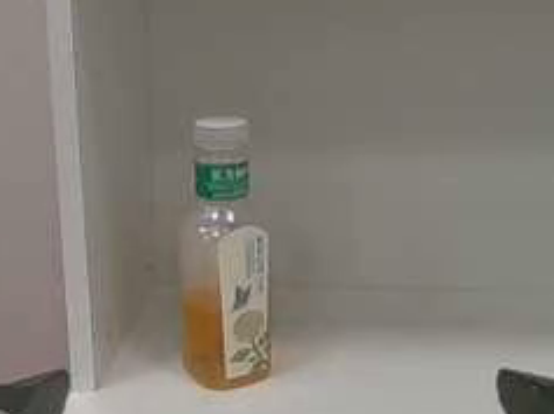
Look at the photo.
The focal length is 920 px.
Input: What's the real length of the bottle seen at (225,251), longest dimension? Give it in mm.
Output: 203
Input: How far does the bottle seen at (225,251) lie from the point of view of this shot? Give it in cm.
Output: 67.3
